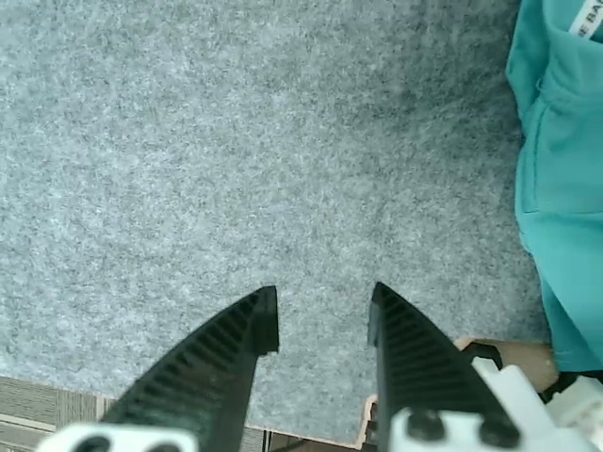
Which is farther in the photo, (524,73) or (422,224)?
(422,224)

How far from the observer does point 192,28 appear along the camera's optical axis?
19.7 cm

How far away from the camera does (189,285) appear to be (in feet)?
0.78

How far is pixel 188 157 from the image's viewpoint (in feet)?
0.71

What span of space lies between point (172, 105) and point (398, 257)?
0.446ft

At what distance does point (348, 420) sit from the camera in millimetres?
253

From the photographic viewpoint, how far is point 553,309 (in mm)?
214

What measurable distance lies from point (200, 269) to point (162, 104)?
0.288 feet

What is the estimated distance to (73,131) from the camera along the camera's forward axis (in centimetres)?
21.7

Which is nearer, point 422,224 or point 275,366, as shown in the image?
point 422,224

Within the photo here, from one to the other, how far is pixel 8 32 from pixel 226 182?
12.7cm

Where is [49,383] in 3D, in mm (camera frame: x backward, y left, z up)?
(-266, 157, -98)

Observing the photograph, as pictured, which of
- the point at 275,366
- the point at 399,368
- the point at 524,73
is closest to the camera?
the point at 399,368

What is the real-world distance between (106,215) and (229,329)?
0.15m

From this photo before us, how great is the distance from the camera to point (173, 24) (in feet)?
0.65

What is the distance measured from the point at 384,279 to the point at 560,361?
0.10 m

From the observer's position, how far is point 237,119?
0.680 ft

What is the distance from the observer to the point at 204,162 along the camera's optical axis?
0.21m

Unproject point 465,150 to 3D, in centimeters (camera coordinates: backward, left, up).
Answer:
(-20.0, -7.8, 3.6)

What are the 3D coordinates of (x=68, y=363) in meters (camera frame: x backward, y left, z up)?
(-0.262, 0.142, -0.084)

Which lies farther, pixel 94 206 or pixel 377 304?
pixel 94 206

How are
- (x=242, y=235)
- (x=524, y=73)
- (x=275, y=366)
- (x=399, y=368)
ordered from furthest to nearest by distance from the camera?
(x=275, y=366) → (x=242, y=235) → (x=524, y=73) → (x=399, y=368)

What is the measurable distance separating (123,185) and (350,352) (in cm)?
15.4
